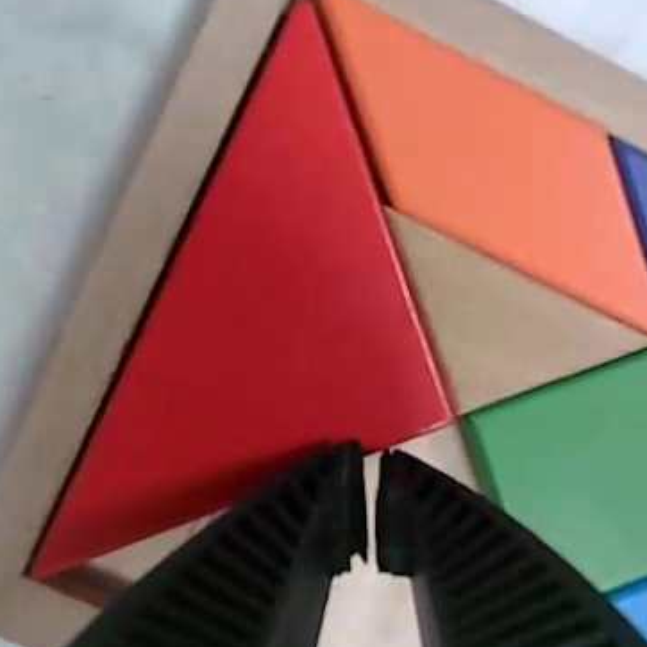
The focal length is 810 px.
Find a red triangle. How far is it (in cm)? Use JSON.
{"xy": [267, 322], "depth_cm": 12.4}
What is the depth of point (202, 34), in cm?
12.1
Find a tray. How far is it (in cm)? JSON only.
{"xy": [149, 233], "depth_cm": 12.3}
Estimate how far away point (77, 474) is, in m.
0.124
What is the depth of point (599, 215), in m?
0.126
